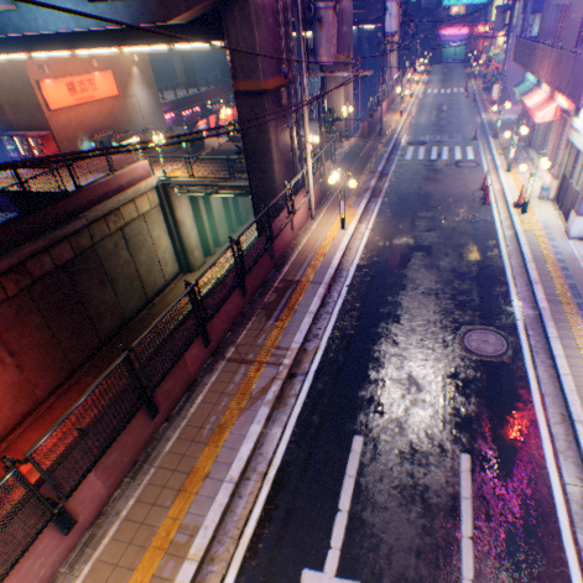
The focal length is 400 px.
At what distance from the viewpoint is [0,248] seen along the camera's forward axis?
650 inches

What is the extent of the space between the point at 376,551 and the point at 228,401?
441cm

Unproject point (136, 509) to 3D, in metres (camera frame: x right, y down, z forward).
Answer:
(-2.72, 3.88, 6.95)

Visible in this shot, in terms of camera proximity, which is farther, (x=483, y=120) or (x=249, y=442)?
(x=483, y=120)

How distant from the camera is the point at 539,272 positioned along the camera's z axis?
12106 mm

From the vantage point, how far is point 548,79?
15.9 metres

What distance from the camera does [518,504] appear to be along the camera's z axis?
6.26 m

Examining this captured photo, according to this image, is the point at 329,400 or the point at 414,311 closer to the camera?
the point at 329,400

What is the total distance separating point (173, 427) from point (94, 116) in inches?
1153

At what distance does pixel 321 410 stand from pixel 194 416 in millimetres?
2767

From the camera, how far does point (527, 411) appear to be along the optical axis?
25.9ft

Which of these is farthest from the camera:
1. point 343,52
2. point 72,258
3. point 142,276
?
point 343,52

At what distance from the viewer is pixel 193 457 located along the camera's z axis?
7740 millimetres

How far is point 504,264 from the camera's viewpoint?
43.3 ft

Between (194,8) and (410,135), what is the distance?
1976 cm

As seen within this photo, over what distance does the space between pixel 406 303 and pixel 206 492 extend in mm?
7670

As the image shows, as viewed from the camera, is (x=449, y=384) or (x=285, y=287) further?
(x=285, y=287)

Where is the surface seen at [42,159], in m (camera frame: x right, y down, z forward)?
(-2.46, -1.29, 4.36)

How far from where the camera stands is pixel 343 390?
29.7ft

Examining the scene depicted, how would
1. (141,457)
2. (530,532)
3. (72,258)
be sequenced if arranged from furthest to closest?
(72,258)
(141,457)
(530,532)

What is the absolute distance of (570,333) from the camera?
31.2 feet

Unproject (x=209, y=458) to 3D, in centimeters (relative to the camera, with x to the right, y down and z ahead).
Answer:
(-158, 330, 765)

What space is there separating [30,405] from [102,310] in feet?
17.9
